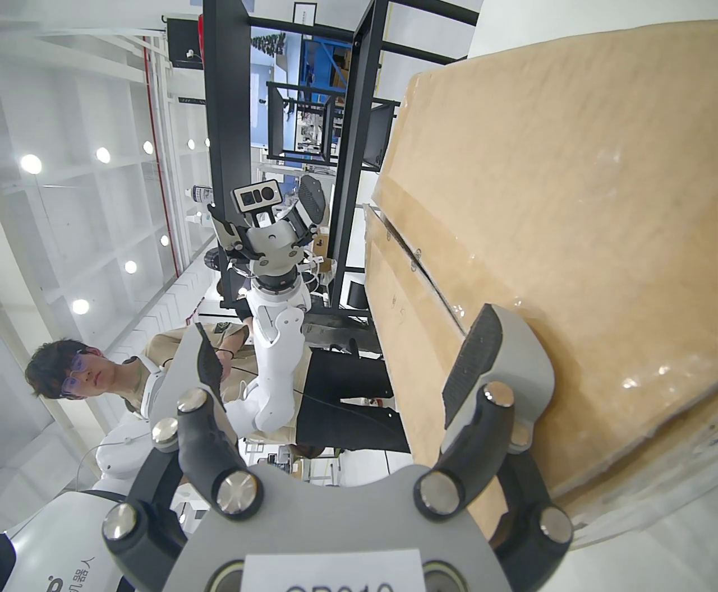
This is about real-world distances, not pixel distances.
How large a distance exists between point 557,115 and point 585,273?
0.06 meters

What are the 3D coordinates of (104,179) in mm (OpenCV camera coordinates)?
(-3860, -1855, 4111)

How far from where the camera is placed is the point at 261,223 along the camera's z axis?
0.39 meters

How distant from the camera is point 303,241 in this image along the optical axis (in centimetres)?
33.0

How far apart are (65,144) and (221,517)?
217.80 inches

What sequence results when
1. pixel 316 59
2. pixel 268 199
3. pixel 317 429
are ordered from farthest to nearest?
pixel 316 59
pixel 317 429
pixel 268 199

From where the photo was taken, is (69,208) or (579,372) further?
(69,208)

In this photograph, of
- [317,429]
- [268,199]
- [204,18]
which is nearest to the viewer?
[268,199]

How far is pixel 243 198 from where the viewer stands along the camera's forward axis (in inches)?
14.59

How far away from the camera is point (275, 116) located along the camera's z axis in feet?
4.36

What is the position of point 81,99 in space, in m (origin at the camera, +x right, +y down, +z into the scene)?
(-3.736, -2.777, 3.439)

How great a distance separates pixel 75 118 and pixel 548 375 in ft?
18.77

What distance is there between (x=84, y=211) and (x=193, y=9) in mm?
3253

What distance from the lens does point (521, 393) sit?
2.92 inches

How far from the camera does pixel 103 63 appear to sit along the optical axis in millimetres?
3519

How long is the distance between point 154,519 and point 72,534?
18.38 inches

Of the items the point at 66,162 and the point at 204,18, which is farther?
the point at 66,162

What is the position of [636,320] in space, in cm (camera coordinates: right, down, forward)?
(7.1, 0.6, 6.1)

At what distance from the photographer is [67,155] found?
11.345ft

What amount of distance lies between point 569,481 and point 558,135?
0.358 feet

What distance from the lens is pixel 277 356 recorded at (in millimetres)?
507

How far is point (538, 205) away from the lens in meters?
0.09

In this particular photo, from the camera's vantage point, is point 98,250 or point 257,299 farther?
point 98,250
